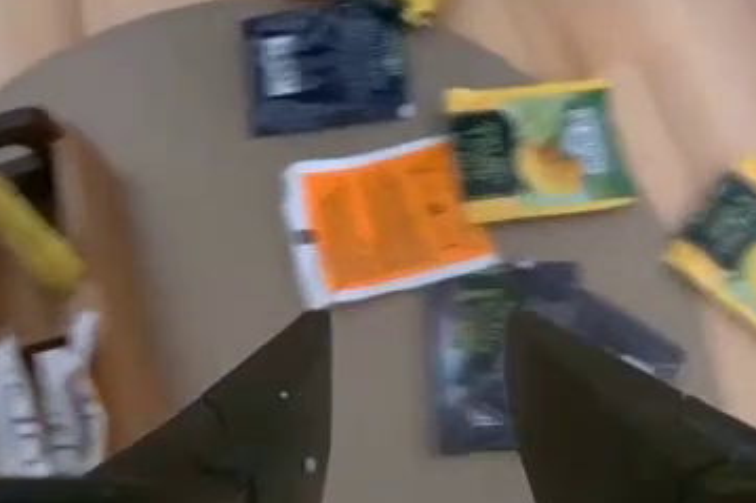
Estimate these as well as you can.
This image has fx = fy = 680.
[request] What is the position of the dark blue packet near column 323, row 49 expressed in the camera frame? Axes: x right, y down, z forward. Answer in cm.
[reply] (-1.8, -8.2, 32.2)
